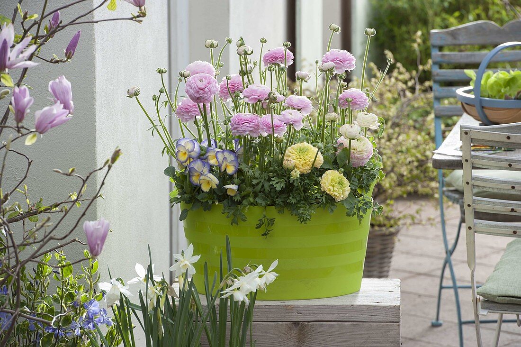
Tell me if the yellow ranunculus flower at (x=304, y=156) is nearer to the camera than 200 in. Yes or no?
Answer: Yes.
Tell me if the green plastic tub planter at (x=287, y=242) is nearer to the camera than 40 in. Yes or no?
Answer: No.
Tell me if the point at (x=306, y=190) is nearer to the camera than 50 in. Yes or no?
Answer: No.
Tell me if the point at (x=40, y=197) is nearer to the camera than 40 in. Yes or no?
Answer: No.
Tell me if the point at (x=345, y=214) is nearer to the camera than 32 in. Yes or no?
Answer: No.
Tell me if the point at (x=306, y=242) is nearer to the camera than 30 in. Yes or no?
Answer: No.
